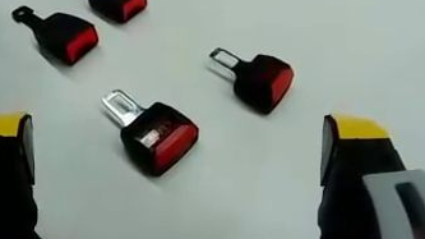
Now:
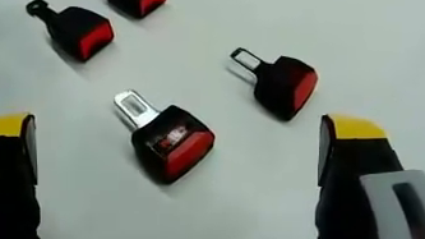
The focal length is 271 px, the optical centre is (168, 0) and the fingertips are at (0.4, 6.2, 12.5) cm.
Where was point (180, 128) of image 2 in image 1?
[166, 123]
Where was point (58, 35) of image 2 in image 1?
[44, 40]
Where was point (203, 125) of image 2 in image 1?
[188, 120]
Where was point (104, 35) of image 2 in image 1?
[89, 39]
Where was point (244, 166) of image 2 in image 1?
[228, 157]
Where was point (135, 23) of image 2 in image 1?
[118, 28]
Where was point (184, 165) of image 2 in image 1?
[171, 158]
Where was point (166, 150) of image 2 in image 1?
[154, 143]
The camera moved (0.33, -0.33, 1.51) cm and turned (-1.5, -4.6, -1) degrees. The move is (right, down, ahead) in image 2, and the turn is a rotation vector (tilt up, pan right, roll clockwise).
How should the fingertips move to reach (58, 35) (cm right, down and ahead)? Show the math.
Match in image 1: (44, 40)
Lens distortion: too large to triangulate
Estimated depth ≈ 27.2 cm
Right of the camera ≈ -11.9 cm
Down from the camera ≈ 3.7 cm
Offset = (right, down, depth) − fingertips = (-11.9, 3.7, 27.2) − (0.4, 6.2, 12.5) = (-12.3, -2.5, 14.7) cm
If I closed now, would that point be between the fingertips? no
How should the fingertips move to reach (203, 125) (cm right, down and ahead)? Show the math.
Match in image 1: (188, 120)
Lens distortion: too large to triangulate
Estimated depth ≈ 18.1 cm
Right of the camera ≈ 2.5 cm
Down from the camera ≈ 9.1 cm
Offset = (right, down, depth) − fingertips = (2.5, 9.1, 18.1) − (0.4, 6.2, 12.5) = (2.1, 2.9, 5.6) cm
If I closed now, would that point be between the fingertips? no
